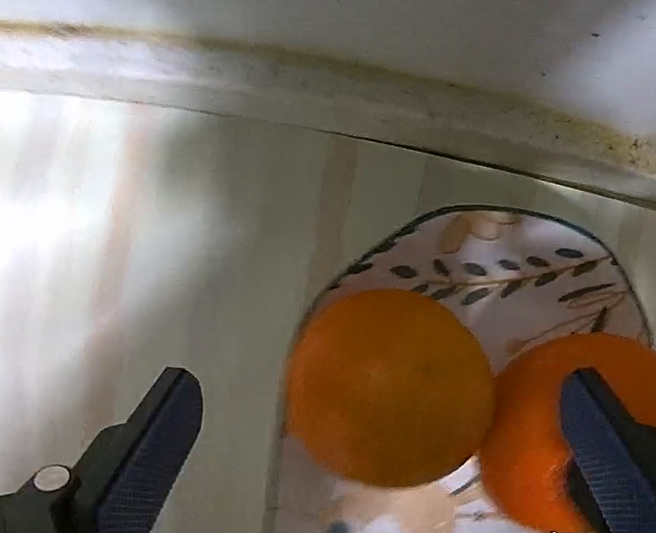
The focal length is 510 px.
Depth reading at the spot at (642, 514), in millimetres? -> About 67 millimeters.
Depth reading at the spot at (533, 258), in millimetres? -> About 191 millimeters.
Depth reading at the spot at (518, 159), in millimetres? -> About 186 millimeters.
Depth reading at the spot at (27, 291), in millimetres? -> About 182 millimeters.
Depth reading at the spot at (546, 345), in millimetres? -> About 167 millimeters.
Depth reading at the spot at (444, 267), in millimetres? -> About 190 millimeters.
